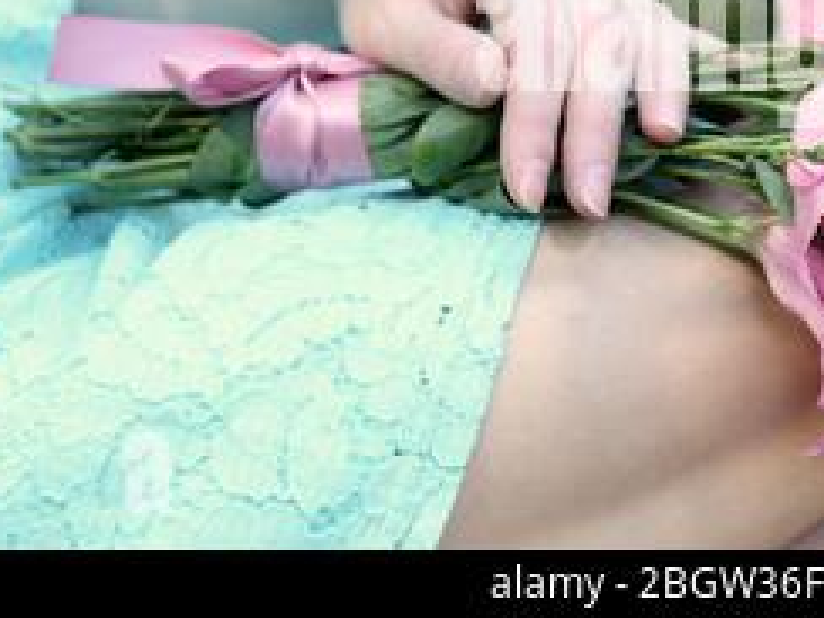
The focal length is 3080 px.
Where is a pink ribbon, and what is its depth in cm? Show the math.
Location: (234, 75)
Opposite edges: (59, 25), (363, 133)
Span in the image = √((363 - 59)² + (133 - 25)²) = 323 px
Actual span ≈ 12.5 cm
Depth = focal length × actual span / span in the image = 3080 × 12.5 / 323 = 119.2 cm
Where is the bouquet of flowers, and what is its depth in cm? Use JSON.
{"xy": [758, 167], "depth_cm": 111.7}
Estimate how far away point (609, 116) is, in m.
1.133
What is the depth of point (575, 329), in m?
1.117
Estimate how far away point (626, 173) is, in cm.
114.9
